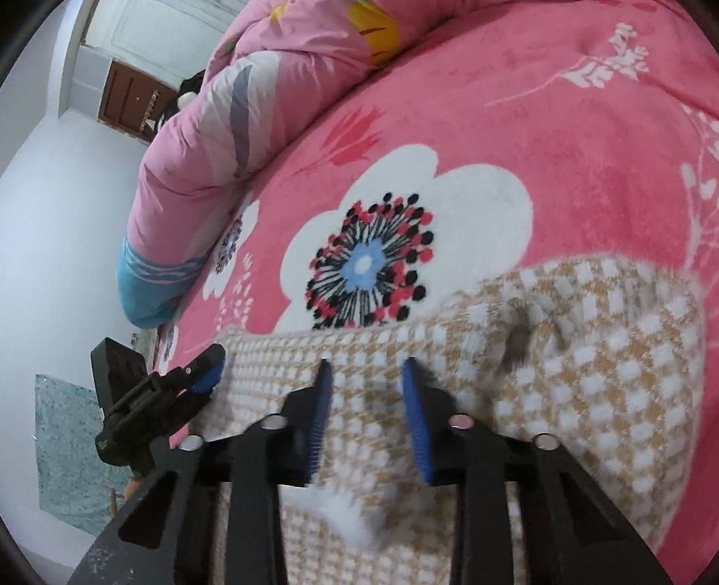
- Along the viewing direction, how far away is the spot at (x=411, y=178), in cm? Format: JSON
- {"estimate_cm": 22.0}
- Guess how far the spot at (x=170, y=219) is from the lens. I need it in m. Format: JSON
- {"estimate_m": 0.505}
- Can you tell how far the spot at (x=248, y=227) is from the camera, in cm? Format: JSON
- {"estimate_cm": 47.6}
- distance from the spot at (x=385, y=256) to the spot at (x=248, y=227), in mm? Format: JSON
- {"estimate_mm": 356}
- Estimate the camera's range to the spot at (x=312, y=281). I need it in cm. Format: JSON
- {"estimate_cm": 26.6}
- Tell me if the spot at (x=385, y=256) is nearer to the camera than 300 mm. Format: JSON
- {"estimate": true}
